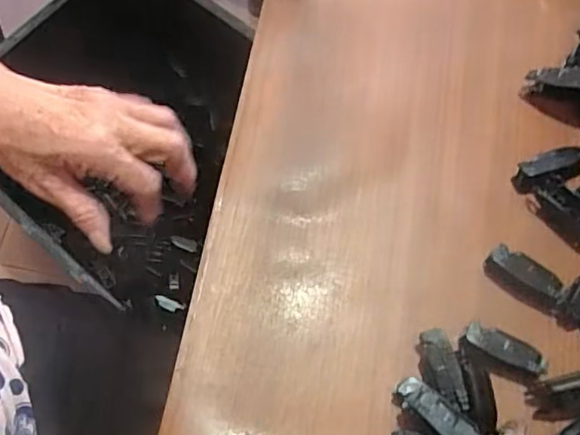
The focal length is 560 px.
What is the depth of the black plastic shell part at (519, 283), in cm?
34.8
